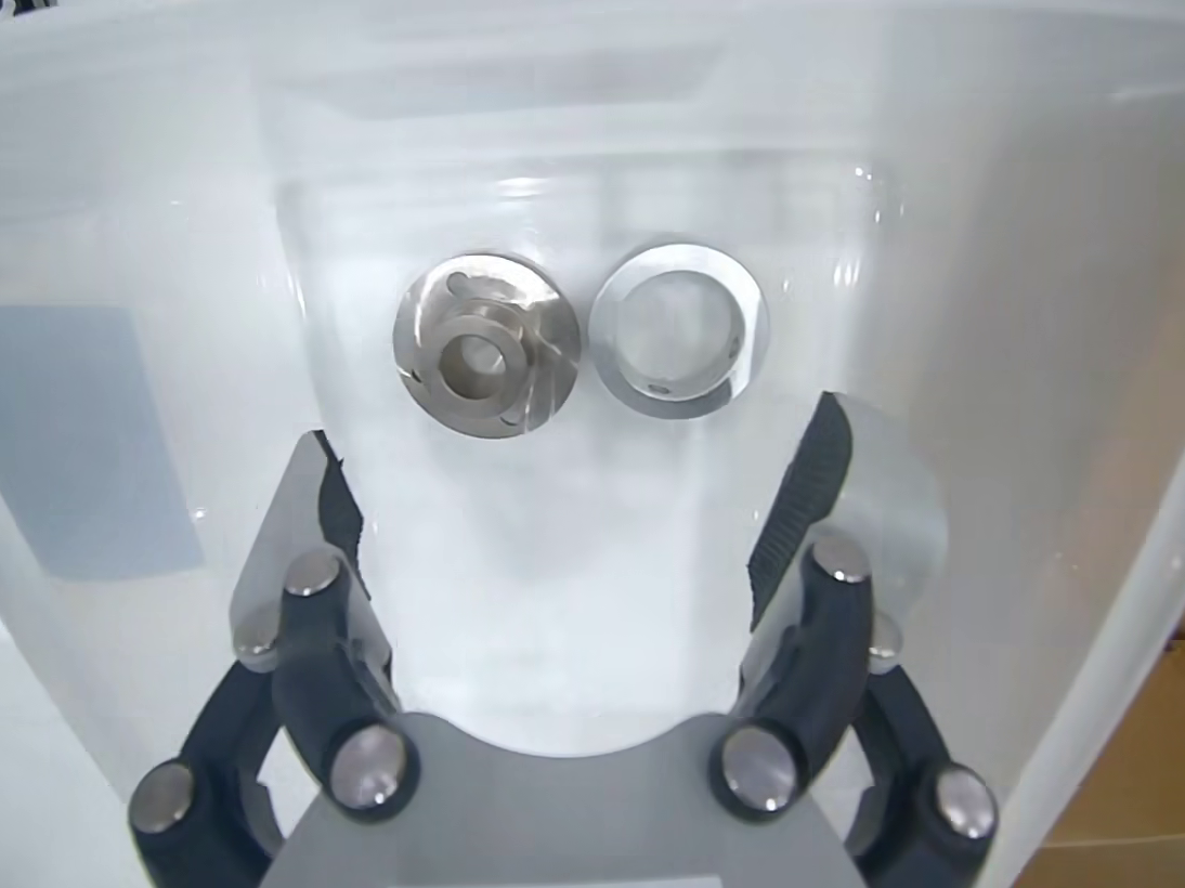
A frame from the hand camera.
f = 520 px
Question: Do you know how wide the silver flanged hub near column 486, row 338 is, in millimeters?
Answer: 57 mm

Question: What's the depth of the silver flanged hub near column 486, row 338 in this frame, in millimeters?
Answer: 156 mm

